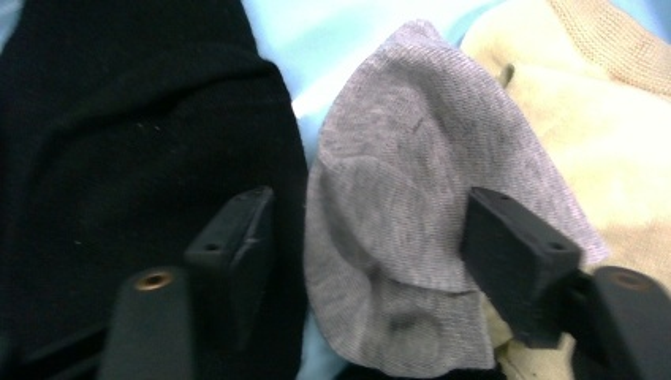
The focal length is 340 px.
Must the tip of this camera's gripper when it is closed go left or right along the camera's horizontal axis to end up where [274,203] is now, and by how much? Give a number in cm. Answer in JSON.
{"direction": "left", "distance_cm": 2.7}

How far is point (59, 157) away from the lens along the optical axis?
0.297 ft

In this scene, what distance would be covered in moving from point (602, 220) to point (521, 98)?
50mm

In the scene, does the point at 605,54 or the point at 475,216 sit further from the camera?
the point at 605,54

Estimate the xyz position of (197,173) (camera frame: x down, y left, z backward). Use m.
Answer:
(-0.005, 0.038, -0.094)

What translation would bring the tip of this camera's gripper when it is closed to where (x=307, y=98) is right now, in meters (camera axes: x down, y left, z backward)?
(-0.038, 0.019, -0.002)

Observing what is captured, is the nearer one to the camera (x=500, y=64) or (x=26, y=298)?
(x=26, y=298)

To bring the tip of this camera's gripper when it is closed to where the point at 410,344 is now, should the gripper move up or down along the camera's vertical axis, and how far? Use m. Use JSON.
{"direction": "down", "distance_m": 0.036}

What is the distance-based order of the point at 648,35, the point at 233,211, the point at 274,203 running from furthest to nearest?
1. the point at 648,35
2. the point at 274,203
3. the point at 233,211

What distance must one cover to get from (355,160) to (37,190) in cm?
8.5

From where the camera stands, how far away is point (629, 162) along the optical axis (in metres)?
0.114

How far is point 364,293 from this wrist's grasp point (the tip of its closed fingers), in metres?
0.026

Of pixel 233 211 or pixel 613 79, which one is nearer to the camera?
pixel 233 211

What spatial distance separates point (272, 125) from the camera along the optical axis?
0.098m

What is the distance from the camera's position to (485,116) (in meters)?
0.081

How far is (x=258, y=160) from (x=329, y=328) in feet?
0.175

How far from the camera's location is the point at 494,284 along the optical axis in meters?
0.075

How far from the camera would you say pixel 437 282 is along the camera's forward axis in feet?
0.277

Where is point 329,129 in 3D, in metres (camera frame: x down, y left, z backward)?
(-0.015, 0.001, -0.085)

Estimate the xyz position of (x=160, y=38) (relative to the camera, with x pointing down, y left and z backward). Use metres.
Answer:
(-0.042, 0.049, -0.095)

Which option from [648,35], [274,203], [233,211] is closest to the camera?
[233,211]

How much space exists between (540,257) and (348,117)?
5.1 centimetres

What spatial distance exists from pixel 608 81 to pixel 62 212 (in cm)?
18.0

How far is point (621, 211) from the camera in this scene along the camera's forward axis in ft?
0.364

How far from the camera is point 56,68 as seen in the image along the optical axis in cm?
9.5

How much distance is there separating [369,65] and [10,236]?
4.11 inches

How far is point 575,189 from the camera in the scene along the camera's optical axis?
116 mm
